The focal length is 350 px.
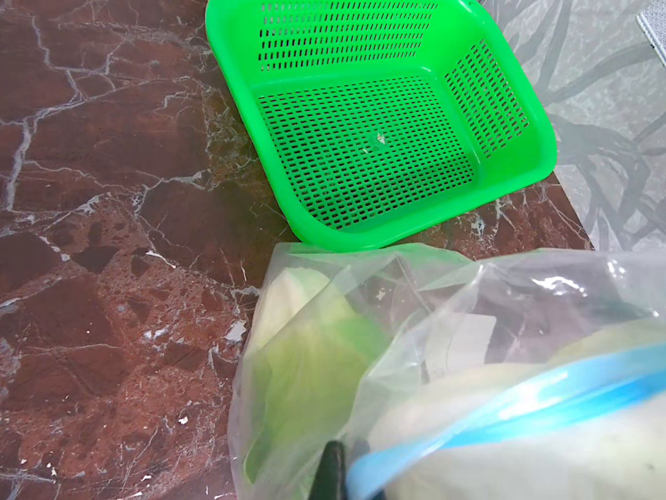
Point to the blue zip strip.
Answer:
(553, 399)

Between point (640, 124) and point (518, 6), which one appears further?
point (518, 6)

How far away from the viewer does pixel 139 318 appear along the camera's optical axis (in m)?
0.30

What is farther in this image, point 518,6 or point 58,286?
point 518,6

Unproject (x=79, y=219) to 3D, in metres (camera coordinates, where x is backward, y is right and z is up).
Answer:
(-0.312, -0.218, 0.024)

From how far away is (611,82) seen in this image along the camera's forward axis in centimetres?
51.9

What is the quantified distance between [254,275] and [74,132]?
0.20 meters

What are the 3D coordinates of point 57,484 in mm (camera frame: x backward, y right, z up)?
(-251, -195, -157)

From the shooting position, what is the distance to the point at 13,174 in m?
0.31

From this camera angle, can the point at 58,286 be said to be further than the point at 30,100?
No

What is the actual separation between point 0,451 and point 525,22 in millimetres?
837

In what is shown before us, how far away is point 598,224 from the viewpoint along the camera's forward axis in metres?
0.57

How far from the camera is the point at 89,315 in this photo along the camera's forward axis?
291mm

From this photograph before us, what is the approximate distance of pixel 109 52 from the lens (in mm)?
372

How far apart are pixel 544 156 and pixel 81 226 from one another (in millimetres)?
496

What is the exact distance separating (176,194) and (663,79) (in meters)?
0.66

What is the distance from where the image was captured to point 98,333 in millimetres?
289

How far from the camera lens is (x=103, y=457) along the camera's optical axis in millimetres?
264
